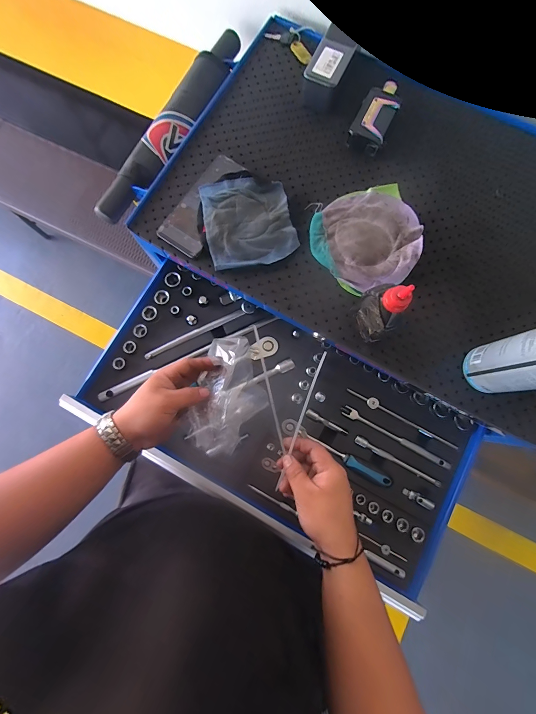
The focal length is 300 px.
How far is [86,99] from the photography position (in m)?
1.296

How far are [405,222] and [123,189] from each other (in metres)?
0.456

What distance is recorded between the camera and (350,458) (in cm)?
48.1

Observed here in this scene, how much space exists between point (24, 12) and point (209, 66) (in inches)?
35.81

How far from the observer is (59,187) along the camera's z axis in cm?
108.3

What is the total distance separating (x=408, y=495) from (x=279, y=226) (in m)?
0.455

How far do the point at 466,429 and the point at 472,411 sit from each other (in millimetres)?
83

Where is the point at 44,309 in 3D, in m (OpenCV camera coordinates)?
(-1.133, -0.240, 1.534)

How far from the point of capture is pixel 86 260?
146.6 cm

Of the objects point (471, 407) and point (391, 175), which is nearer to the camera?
point (471, 407)

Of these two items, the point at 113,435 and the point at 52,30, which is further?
the point at 52,30

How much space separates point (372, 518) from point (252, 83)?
2.380 feet

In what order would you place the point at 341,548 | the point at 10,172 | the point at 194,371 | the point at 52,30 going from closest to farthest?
1. the point at 341,548
2. the point at 194,371
3. the point at 52,30
4. the point at 10,172

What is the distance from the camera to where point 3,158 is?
1109 millimetres

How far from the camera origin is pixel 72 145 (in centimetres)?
148.3

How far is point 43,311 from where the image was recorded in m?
1.533

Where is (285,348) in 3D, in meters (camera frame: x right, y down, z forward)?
(0.030, -0.014, 0.514)

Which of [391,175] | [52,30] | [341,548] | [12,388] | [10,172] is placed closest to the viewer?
[341,548]

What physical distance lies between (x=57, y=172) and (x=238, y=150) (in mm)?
988

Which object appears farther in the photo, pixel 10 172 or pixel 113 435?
pixel 10 172

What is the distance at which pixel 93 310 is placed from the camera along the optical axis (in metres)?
1.551

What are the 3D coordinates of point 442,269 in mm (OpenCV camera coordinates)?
(258, -130, 446)

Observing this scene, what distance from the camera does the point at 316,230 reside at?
17.84 inches
